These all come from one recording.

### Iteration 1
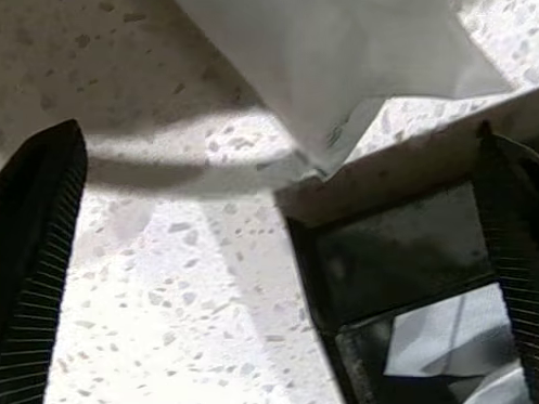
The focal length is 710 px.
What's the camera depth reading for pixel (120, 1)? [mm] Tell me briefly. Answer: Looks like 158mm.
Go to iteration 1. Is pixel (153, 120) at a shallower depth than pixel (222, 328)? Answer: yes

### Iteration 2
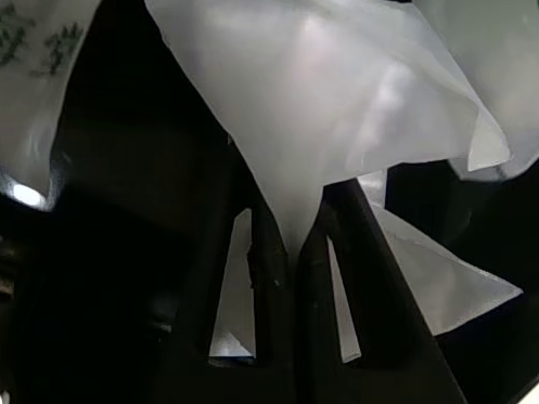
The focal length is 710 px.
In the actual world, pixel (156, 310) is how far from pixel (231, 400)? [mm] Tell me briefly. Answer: Roughly 81mm in a straight line.
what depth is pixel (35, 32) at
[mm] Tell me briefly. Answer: Around 104mm.
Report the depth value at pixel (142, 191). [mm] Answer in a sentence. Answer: Pixel (142, 191) sits about 149mm away.
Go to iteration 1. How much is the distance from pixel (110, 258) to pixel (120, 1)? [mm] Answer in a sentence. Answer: It's about 72mm.
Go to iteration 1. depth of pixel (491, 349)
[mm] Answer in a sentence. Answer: I'd say 216mm.
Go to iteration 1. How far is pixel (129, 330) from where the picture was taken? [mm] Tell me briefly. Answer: Estimated at 207mm.
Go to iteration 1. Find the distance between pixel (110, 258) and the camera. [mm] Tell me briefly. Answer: Close to 193mm.
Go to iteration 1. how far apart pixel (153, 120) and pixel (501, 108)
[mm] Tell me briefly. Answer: Around 93mm.
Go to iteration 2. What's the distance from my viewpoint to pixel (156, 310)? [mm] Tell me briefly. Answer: Somewhere near 158mm.
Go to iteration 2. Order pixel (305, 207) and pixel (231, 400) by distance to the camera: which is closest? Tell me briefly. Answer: Pixel (231, 400), I think.
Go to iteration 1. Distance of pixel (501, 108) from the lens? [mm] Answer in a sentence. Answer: It's roughly 192mm from the lens.
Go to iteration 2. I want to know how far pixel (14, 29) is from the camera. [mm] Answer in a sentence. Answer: The camera is 103mm from pixel (14, 29).
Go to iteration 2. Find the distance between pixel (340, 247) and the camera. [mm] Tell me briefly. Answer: 110mm or so.
